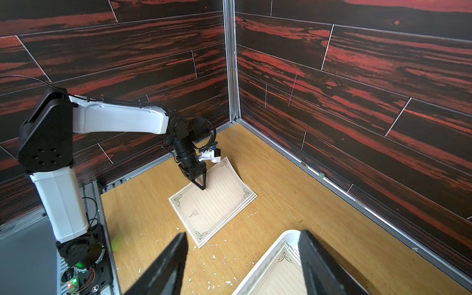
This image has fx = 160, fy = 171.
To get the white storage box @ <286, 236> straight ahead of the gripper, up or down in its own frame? down
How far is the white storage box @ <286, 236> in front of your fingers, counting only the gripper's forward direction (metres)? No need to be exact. 0.25 meters
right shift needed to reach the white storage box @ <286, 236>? yes
